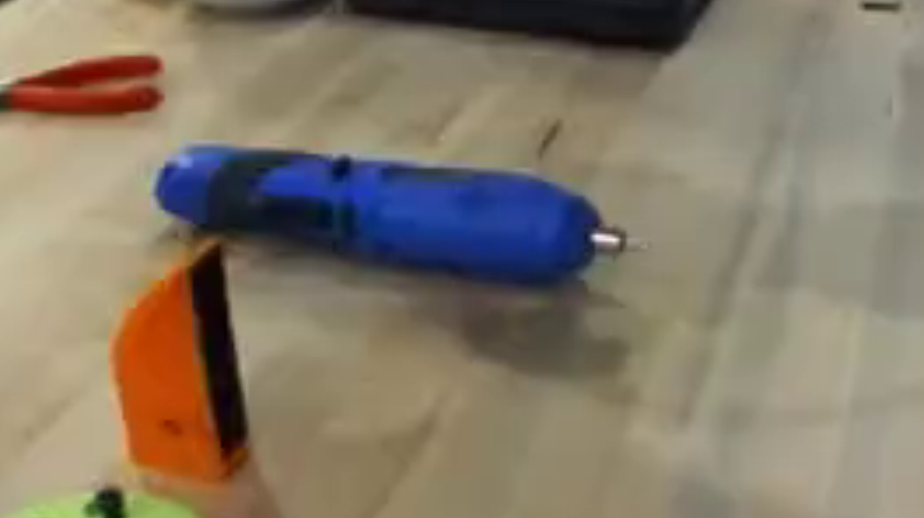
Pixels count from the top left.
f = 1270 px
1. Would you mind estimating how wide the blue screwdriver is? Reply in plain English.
About 4.3 cm, judging by the image.
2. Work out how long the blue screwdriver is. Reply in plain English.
Best guess, 21.8 cm.
